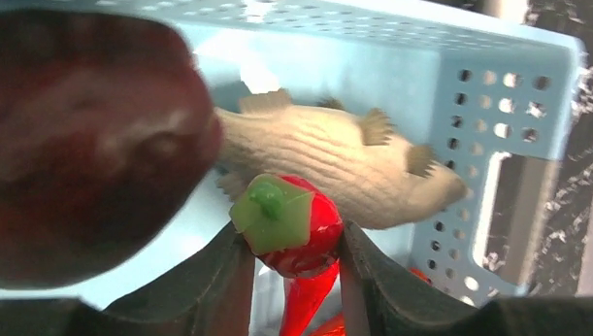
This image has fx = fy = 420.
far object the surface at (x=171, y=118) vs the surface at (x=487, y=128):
the surface at (x=487, y=128)
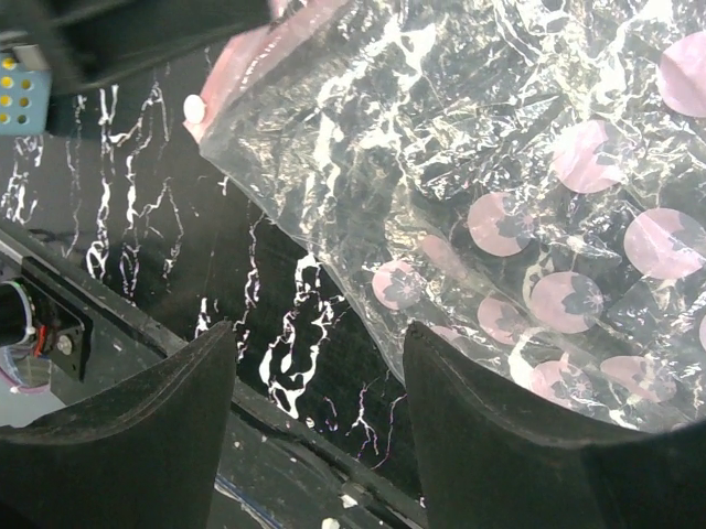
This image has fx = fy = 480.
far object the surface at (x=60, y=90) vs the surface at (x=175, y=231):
the surface at (x=175, y=231)
